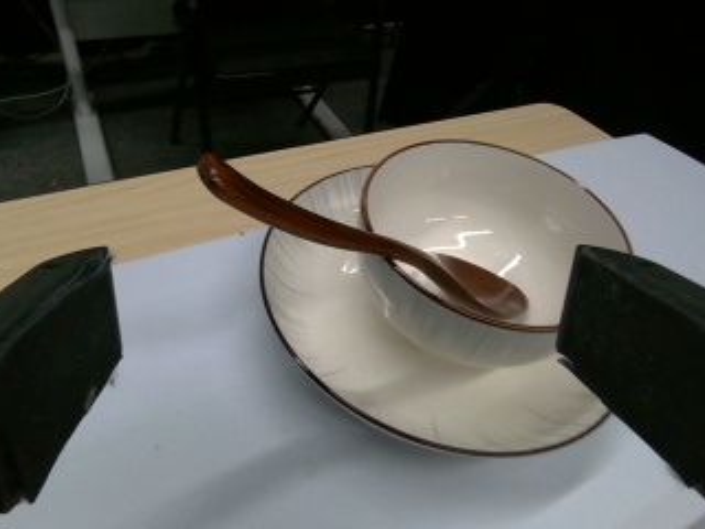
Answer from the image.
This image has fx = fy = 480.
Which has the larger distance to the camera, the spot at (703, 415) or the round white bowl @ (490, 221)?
the round white bowl @ (490, 221)
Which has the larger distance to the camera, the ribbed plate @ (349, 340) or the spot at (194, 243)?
the spot at (194, 243)
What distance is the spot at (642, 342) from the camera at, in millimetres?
roughly 83 millimetres
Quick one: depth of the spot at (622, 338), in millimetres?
roughly 87 millimetres
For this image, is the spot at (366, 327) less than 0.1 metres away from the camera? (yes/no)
no
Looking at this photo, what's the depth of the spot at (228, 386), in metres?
roughly 0.216 metres
